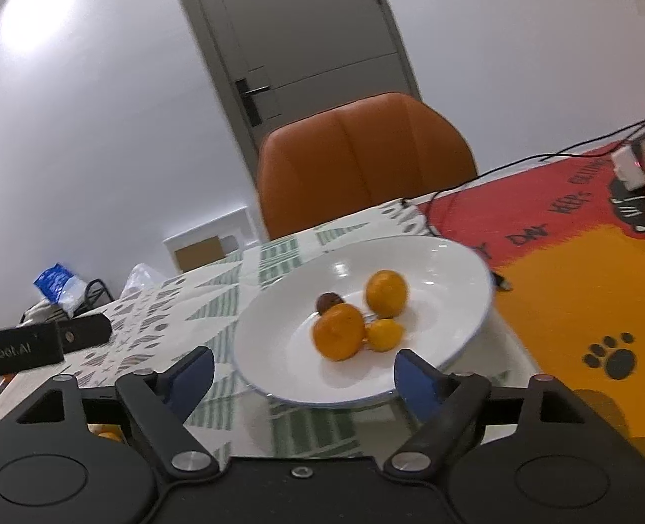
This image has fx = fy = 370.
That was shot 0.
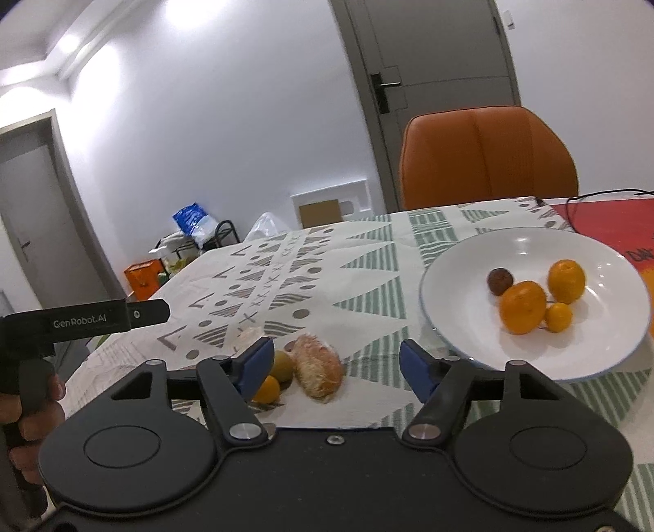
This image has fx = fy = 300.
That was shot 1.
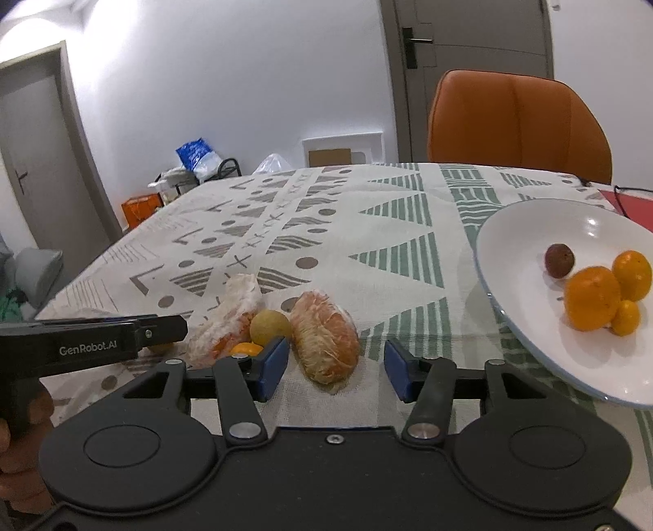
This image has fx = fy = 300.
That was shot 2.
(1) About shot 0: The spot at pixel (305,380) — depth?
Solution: approximately 10.5 in
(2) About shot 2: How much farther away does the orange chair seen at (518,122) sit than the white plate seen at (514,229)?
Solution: approximately 13.7 in
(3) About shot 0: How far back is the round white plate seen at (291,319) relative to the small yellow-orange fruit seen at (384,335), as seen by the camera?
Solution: approximately 2.7 in
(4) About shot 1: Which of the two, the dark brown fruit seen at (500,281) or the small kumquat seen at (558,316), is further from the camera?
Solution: the dark brown fruit
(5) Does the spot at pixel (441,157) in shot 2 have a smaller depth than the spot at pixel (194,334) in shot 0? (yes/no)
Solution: no
